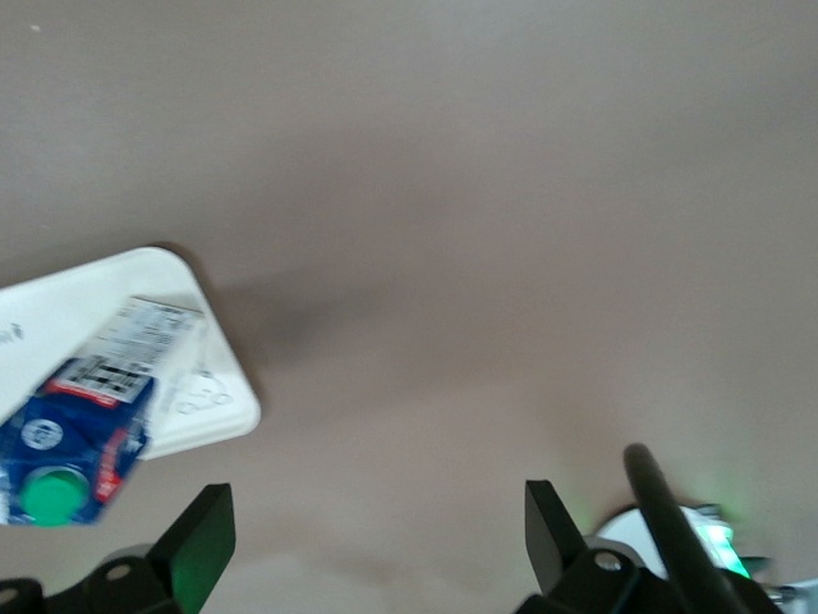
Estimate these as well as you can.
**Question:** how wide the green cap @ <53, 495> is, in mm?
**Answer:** Approximately 34 millimetres.

